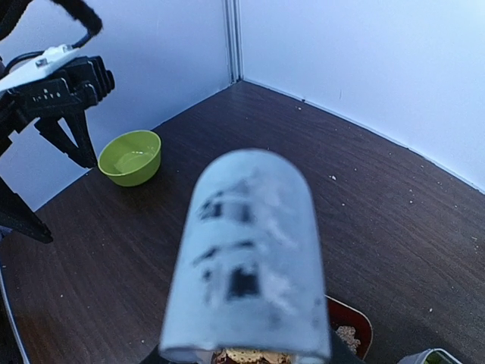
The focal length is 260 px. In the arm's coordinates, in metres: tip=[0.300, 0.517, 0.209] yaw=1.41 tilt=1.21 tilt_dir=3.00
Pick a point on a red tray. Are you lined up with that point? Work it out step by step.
Red tray: pixel (342, 315)
Where the gripper would land, going straight down: (258, 359)
Offset right in the picture ≈ 0.094 m
Offset up in the picture ≈ 0.043 m
Picture right, in the arm's axes = (cos(yaw), sin(yaw)) = (cos(1.41), sin(1.41)) = (0.160, 0.987)
Picture up, in the arm's axes = (-sin(yaw), cos(yaw)) = (-0.987, 0.160)
Move = offset right * picture right + offset up * picture up = 0.094 * (0.160, 0.987) + 0.043 * (-0.987, 0.160) = (-0.027, 0.100) m
New position = tip + move = (0.300, 0.517) + (-0.027, 0.100) = (0.273, 0.617) m
Distance to move = sqrt((-0.027)^2 + 0.100^2) = 0.104 m
Lined up (within 0.02 m)? 0.104 >= 0.02, so no
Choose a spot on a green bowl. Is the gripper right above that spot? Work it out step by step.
Green bowl: pixel (130, 159)
Where the gripper would land, going straight down: (258, 359)
Offset right in the picture ≈ -0.221 m
Offset up in the picture ≈ 0.309 m
Picture right, in the arm's axes = (cos(yaw), sin(yaw)) = (cos(1.41), sin(1.41)) = (0.160, 0.987)
Picture up, in the arm's axes = (-sin(yaw), cos(yaw)) = (-0.987, 0.160)
Move = offset right * picture right + offset up * picture up = -0.221 * (0.160, 0.987) + 0.309 * (-0.987, 0.160) = (-0.340, -0.169) m
New position = tip + move = (0.300, 0.517) + (-0.340, -0.169) = (-0.040, 0.348) m
Distance to move = sqrt((-0.340)^2 + (-0.169)^2) = 0.380 m
Lined up (within 0.02 m)? 0.380 >= 0.02, so no
